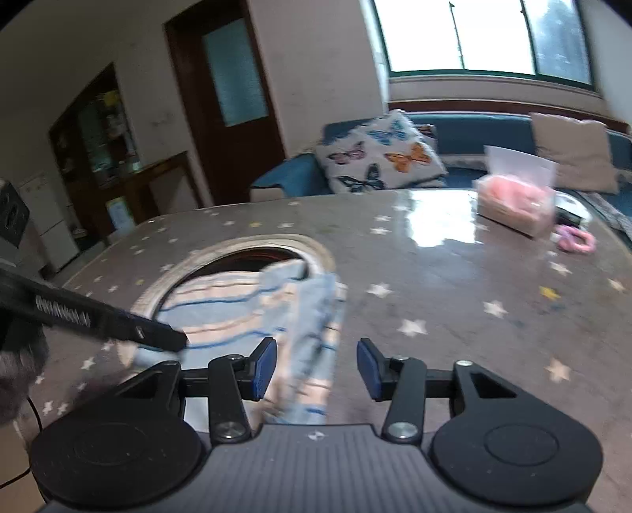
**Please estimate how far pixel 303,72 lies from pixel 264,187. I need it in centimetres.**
104 centimetres

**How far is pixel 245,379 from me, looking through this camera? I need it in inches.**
4 inches

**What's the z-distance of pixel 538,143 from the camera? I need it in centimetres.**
124 centimetres

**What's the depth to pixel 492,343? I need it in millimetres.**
216 millimetres

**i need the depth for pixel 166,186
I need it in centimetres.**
260 centimetres

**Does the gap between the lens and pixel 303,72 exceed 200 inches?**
No

